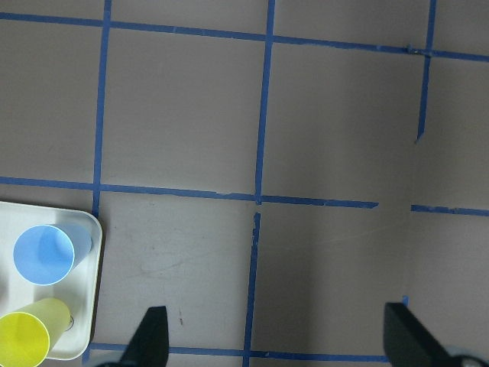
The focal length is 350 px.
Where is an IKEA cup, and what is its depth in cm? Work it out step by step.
Position in the image: (48, 250)
Edges: (52, 225), (52, 284)
Size in pixels = 284 − 225 = 59 px
Actual size ≈ 7.5 cm
Distance = focal length × actual size ÷ size in pixels = 350 × 7.5 ÷ 59 = 44.5 cm
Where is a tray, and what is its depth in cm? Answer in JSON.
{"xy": [77, 288], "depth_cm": 52.3}
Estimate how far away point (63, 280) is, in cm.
52.1
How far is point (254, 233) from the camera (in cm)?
53.5
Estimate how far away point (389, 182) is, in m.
0.543
